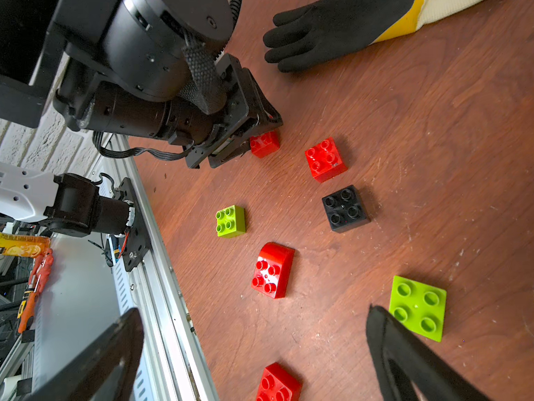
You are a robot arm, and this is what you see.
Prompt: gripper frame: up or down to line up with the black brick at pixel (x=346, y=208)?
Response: down

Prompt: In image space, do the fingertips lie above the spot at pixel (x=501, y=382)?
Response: yes

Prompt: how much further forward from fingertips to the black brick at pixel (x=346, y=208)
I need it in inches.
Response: 4.7 in

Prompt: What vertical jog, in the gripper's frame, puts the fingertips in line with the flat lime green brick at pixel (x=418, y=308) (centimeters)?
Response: 5.6 cm down

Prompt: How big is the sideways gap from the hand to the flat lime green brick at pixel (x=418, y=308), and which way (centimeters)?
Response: 11.1 cm to the right

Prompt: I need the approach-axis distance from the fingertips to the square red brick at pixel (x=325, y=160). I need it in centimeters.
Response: 15.9 cm

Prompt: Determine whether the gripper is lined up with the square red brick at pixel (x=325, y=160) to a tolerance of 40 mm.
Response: no

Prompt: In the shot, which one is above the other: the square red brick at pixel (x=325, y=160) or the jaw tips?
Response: the square red brick at pixel (x=325, y=160)

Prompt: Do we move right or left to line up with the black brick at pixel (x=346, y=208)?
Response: right

